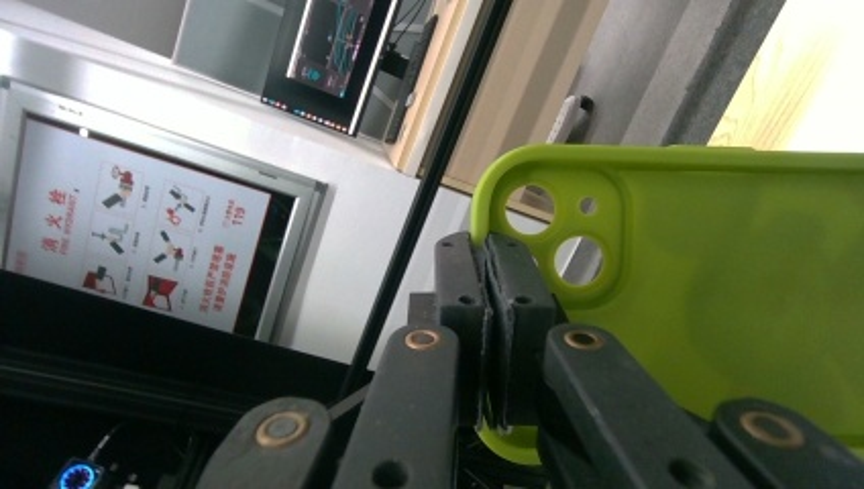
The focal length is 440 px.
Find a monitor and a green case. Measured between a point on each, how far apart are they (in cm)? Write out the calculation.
Monitor: at (335, 31), depth ≈ 156.2 cm
Green case: at (724, 292), depth ≈ 9.9 cm
Difference in the image plane ≈ 87.1 cm
Depth difference = 156.2 − 9.9 = 146.3 cm
Total distance = √(difference in the image plane² + depth difference²) = √(87.1² + 146.3²) = 170.3 cm
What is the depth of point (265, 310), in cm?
136.5
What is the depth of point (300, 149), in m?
1.25
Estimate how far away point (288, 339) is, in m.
1.43
